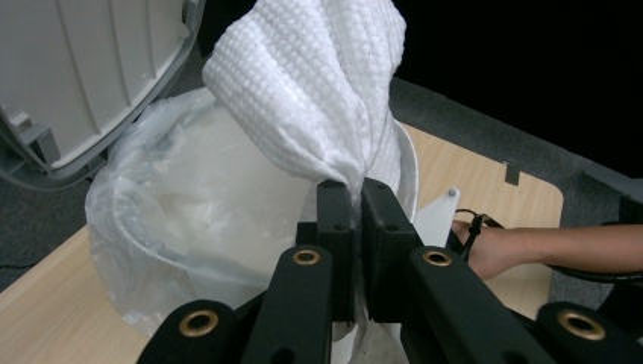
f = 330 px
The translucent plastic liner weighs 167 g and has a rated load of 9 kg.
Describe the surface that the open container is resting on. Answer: It rests on a light wood-look tabletop.
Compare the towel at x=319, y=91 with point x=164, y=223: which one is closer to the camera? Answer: the towel at x=319, y=91
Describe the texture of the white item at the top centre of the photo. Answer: A waffle-like woven grid
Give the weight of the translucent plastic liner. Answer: 167 g
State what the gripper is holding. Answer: The gripper is holding a bunched-up white cloth that looks like a towel.
